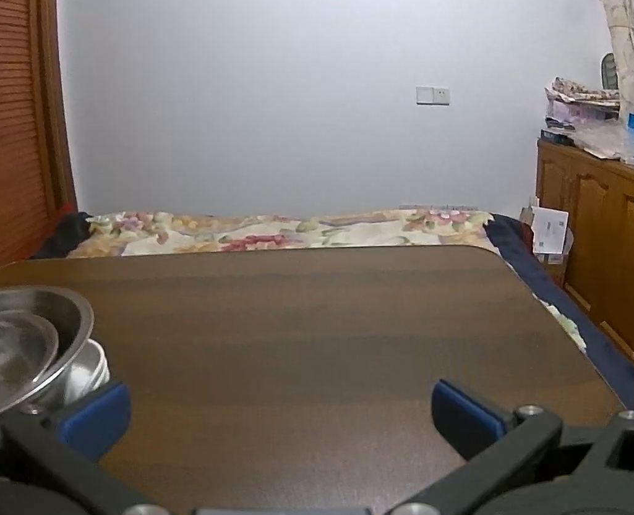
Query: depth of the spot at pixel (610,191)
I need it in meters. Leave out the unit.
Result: 1.545
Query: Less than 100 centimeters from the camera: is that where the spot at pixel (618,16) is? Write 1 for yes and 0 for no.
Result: 0
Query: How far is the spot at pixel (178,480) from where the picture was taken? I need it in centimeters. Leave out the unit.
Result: 22.9
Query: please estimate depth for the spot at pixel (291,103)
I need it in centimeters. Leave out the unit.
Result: 223.3
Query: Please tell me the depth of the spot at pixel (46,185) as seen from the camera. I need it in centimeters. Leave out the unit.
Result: 136.0
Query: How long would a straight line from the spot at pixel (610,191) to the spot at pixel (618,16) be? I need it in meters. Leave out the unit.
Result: 0.935
